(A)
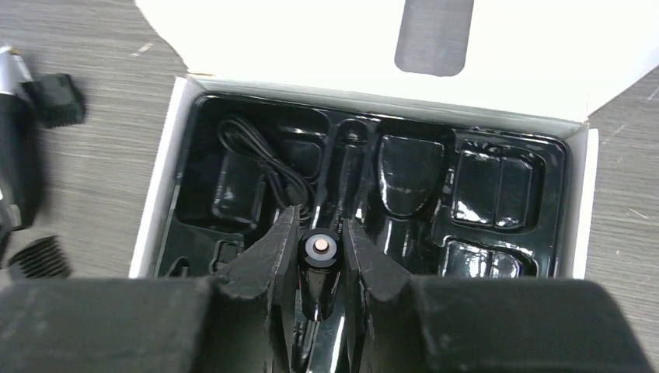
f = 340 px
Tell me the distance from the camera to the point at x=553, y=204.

~19.4 cm

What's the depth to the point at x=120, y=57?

~32.8 cm

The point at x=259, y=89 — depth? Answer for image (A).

~23.9 cm

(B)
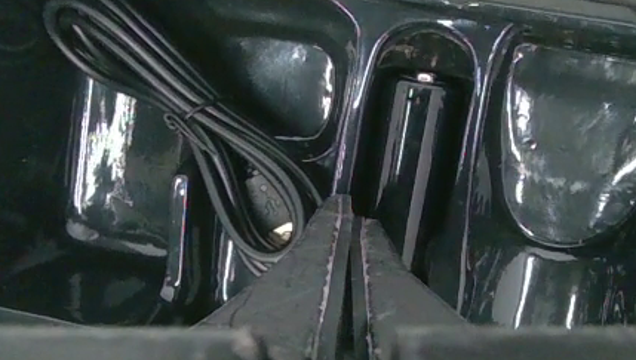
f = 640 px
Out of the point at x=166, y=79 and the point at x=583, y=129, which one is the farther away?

the point at x=166, y=79

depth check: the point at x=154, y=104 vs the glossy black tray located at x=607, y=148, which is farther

the point at x=154, y=104

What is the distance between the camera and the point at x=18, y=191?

~18.9 cm

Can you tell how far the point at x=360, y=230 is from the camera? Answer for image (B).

~13.3 cm

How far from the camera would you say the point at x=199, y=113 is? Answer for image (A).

~24.5 cm

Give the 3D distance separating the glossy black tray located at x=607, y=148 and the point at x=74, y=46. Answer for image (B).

~14.6 cm

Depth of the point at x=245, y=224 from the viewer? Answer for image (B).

~17.8 cm

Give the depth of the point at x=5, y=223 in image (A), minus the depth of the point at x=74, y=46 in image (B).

11.2 cm

